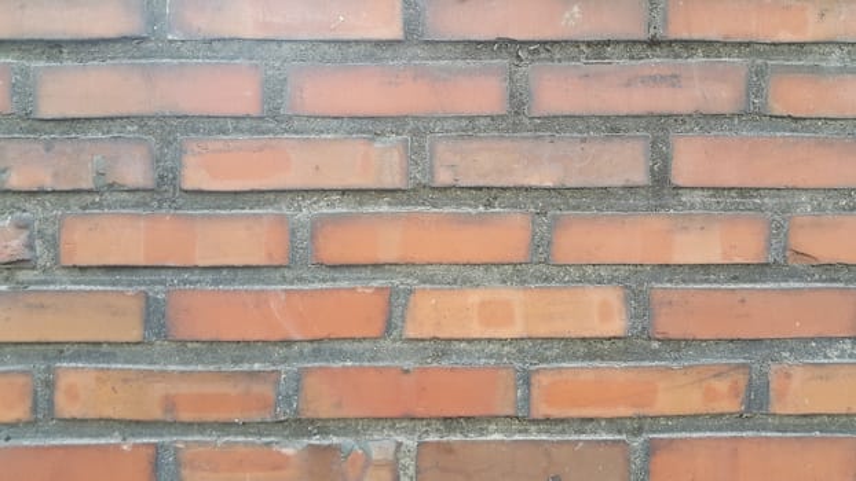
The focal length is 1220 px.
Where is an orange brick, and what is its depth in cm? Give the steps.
Location: (175, 241)
Edges: (62, 241), (288, 241)
Size in pixels = 288 - 62 = 226 px
Actual size ≈ 22.0 cm
Depth = focal length × actual size / size in pixels = 1220 × 22.0 / 226 = 118.8 cm
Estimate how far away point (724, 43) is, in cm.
120.1
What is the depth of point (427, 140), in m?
1.189
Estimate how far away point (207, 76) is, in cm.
118.0
